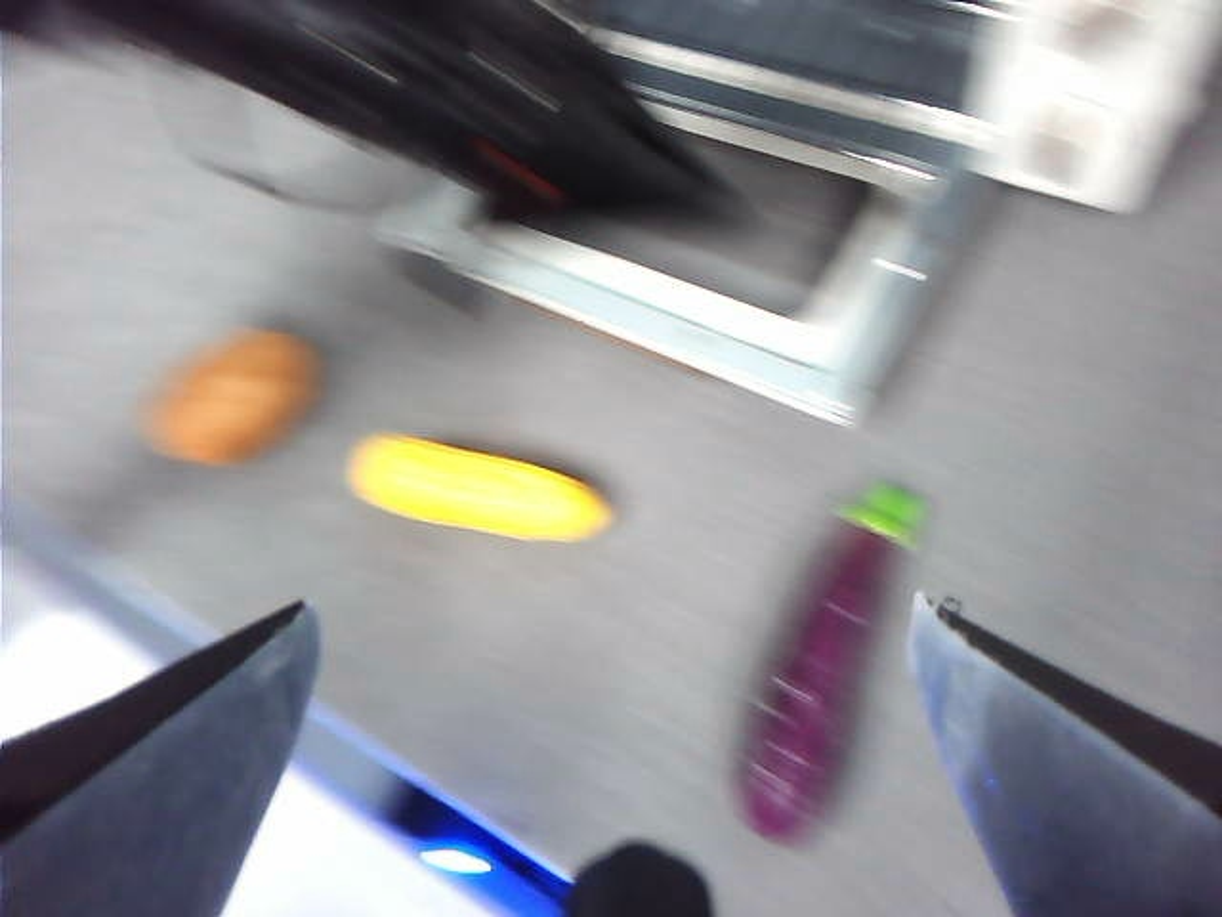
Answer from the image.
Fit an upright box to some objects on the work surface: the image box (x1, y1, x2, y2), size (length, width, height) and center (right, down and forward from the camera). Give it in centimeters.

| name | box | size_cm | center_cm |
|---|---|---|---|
| yellow toy vegetable | [348, 434, 613, 541] | [17.0, 4.1, 3.9] | [-8.2, 1.8, 47.3] |
| brown potato | [145, 331, 319, 464] | [10.0, 5.3, 5.6] | [-21.5, -2.9, 51.8] |

